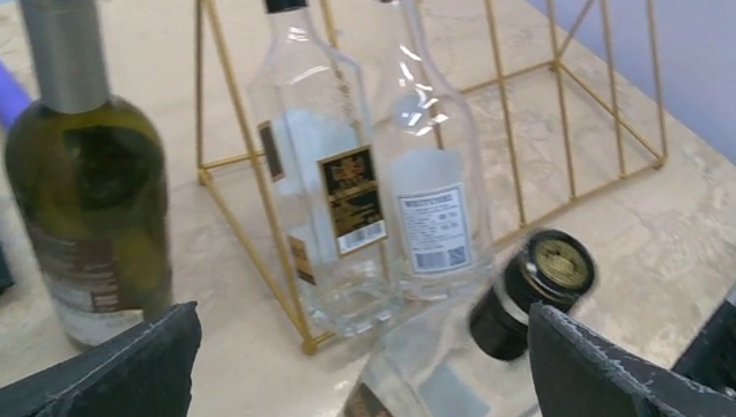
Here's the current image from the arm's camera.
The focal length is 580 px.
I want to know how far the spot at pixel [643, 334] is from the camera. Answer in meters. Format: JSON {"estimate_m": 0.537}
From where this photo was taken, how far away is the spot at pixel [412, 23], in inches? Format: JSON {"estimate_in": 16.9}
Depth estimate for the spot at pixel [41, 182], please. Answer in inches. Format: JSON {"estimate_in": 10.7}
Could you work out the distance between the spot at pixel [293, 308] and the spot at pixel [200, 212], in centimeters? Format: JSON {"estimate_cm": 12.2}
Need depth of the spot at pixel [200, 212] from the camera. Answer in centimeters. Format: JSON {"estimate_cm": 50.9}
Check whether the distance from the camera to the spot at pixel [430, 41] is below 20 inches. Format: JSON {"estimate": false}
